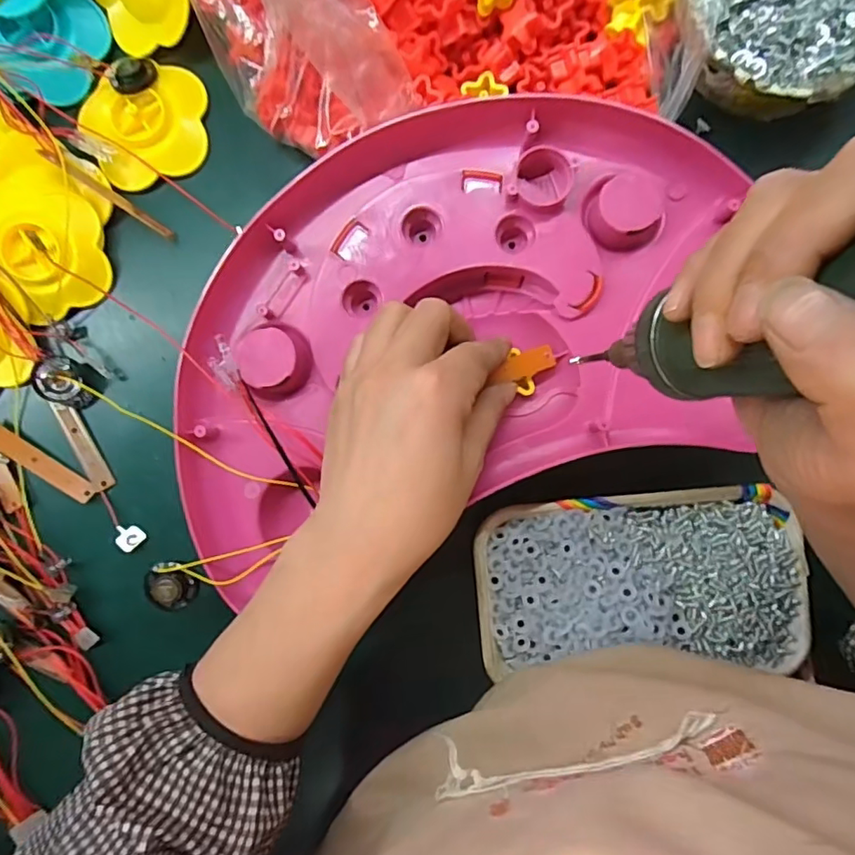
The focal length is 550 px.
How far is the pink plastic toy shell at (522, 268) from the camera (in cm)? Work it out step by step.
Edges: (174, 379), (744, 198)
Actual span ≈ 32.3 cm
Span in pixels = √((744 − 174)² + (379 − 198)²) = 598 px
Depth = focal length × actual span ÷ span in pixels = 550 × 32.3 ÷ 598 = 29.7 cm
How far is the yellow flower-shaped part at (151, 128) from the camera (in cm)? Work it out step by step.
Edges: (78, 124), (203, 124)
Actual span ≈ 7.6 cm
Span in pixels = 203 − 78 = 125 px
Depth = focal length × actual span ÷ span in pixels = 550 × 7.6 ÷ 125 = 33.4 cm
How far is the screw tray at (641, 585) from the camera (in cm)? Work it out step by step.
Edges: (475, 587), (809, 579)
Actual span ≈ 18.3 cm
Span in pixels = √((809 − 475)² + (587 − 579)²) = 334 px
Depth = focal length × actual span ÷ span in pixels = 550 × 18.3 ÷ 334 = 30.1 cm
